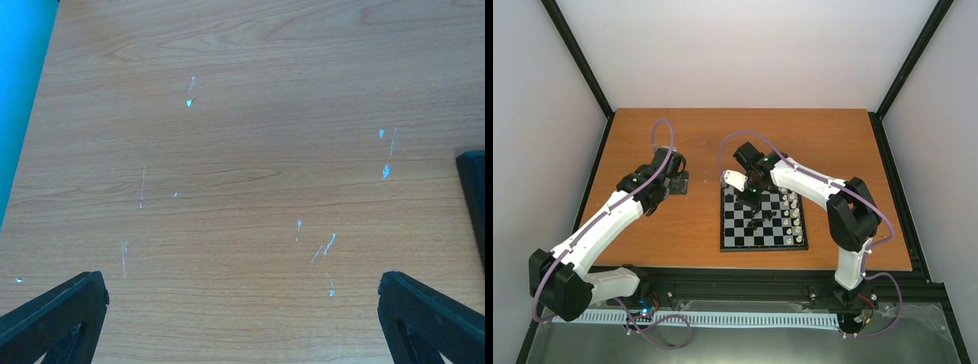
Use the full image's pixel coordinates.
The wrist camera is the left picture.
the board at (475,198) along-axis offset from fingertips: 0.139 m
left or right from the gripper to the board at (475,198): Right
